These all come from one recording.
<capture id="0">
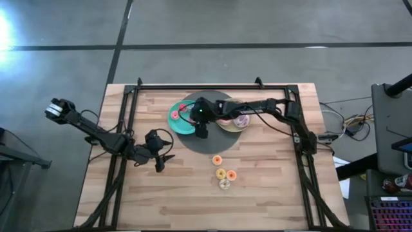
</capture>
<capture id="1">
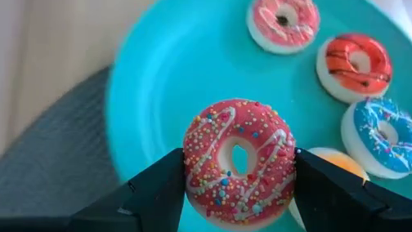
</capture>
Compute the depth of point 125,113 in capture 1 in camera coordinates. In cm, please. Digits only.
14.7
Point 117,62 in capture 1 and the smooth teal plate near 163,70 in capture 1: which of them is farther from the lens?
smooth teal plate near 163,70 in capture 1
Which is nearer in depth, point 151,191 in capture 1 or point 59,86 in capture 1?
point 151,191 in capture 1
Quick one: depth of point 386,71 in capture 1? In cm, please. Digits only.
16.2
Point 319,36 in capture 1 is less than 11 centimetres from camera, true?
No
